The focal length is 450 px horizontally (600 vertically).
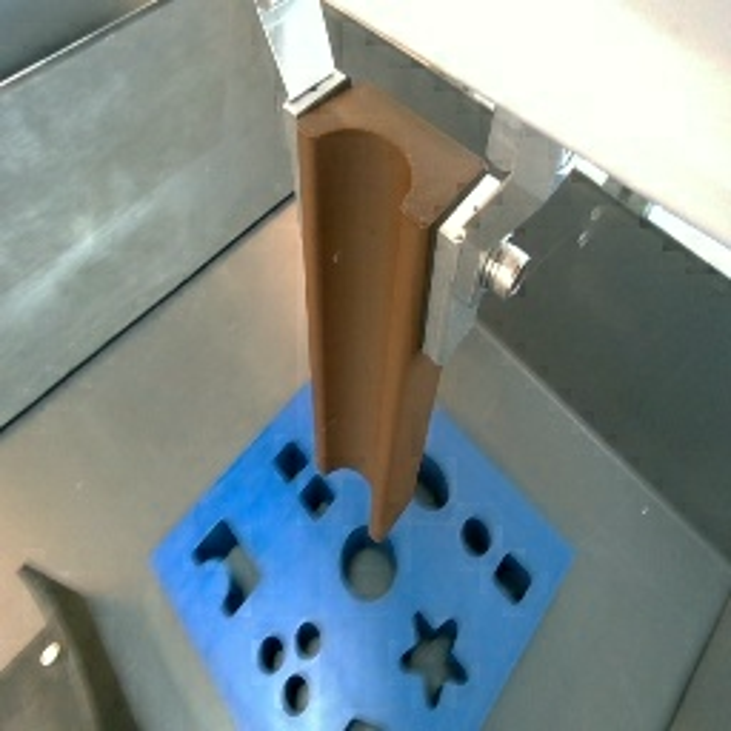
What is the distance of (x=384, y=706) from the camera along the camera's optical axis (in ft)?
0.967

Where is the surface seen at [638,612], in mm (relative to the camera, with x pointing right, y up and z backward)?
(228, -151, -359)

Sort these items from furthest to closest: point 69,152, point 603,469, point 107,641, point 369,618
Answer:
1. point 69,152
2. point 603,469
3. point 107,641
4. point 369,618

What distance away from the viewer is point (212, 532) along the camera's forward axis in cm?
35.1

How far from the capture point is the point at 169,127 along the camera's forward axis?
51.0 cm

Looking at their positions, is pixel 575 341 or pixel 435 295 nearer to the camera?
pixel 435 295

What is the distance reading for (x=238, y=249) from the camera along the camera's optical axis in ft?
1.777

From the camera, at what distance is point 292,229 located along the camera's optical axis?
1.812ft

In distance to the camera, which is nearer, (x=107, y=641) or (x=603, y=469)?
(x=107, y=641)

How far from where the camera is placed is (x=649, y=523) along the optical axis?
0.388 meters

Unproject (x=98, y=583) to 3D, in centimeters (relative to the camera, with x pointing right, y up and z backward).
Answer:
(-22.5, -14.3, -38.4)

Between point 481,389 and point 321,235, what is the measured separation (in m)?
0.341

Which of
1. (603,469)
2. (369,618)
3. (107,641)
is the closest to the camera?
(369,618)

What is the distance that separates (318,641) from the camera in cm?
33.2

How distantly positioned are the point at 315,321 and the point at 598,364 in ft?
1.059

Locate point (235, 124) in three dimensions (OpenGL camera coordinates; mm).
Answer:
(-149, 222, -544)

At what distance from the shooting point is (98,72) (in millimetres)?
480

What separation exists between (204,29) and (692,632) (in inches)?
26.31

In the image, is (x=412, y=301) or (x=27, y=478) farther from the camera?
(x=27, y=478)

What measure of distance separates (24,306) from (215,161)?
0.235 metres

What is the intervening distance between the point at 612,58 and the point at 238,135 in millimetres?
544

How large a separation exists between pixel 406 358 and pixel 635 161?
0.244ft

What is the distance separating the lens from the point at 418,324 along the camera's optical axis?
12.6 centimetres
